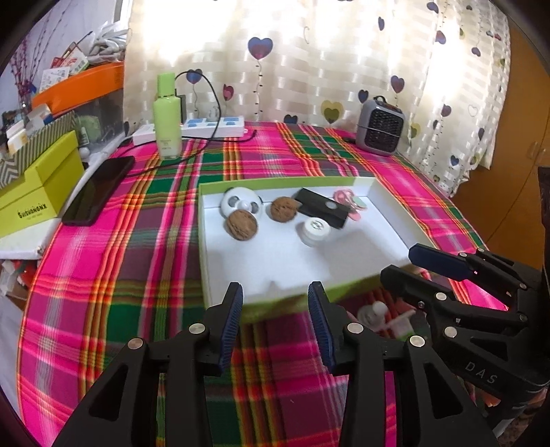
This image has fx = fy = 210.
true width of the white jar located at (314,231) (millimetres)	32
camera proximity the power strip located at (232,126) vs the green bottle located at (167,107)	green bottle
